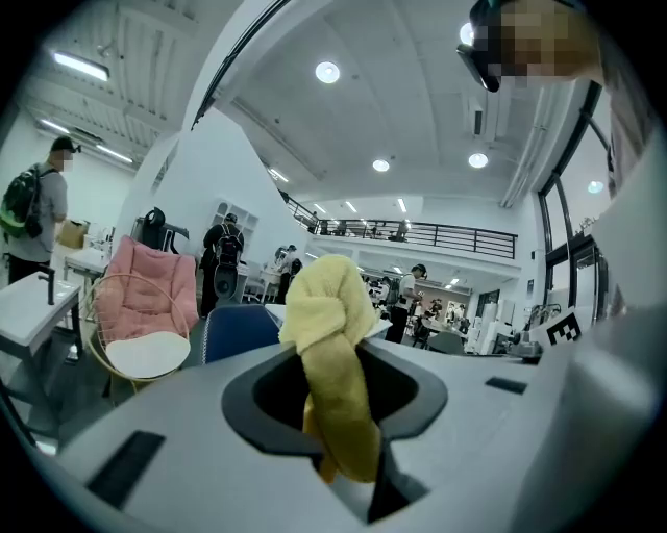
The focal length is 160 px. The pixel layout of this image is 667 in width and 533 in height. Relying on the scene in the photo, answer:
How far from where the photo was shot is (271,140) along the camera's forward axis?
18.009 ft

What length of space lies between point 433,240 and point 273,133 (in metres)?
7.373

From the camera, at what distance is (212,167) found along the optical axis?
90.83 inches

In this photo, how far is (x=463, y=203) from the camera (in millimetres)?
4788

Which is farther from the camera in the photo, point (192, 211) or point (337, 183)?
point (337, 183)

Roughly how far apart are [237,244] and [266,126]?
5.985m

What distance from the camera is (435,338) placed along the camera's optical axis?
64.63 inches

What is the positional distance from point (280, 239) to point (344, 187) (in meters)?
4.646

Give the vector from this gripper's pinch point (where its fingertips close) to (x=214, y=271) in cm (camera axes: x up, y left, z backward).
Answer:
(-5.6, 161.7, -173.2)

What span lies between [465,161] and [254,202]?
6.827 meters

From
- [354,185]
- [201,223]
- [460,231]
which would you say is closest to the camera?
[201,223]

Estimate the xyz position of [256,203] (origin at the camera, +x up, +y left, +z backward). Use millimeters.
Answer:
(1397, 1767, -3338)

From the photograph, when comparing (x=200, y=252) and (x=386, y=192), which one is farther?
(x=386, y=192)

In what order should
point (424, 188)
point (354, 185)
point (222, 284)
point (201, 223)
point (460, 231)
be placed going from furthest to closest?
point (354, 185) > point (424, 188) > point (460, 231) > point (201, 223) > point (222, 284)

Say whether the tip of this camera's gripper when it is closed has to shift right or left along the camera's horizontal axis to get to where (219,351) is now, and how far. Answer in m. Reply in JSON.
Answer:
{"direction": "left", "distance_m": 0.378}

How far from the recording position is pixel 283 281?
4023mm

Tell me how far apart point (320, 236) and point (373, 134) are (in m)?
4.706

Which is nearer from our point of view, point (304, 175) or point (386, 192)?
point (386, 192)

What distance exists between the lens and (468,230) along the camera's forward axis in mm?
4349

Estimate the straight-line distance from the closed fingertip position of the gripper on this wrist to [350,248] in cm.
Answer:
631.5

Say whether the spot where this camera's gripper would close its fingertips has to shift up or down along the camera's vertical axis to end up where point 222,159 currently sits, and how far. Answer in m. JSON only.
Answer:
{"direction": "up", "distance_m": 2.134}

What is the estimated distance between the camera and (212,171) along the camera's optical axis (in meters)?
2.327

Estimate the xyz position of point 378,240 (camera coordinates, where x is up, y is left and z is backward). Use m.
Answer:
(0.821, -1.702, -5.633)

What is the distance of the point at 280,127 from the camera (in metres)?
4.837

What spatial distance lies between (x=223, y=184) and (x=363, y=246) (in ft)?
16.131

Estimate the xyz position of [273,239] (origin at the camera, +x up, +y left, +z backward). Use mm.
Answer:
(618, 1565, -4000)

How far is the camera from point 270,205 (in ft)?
12.148
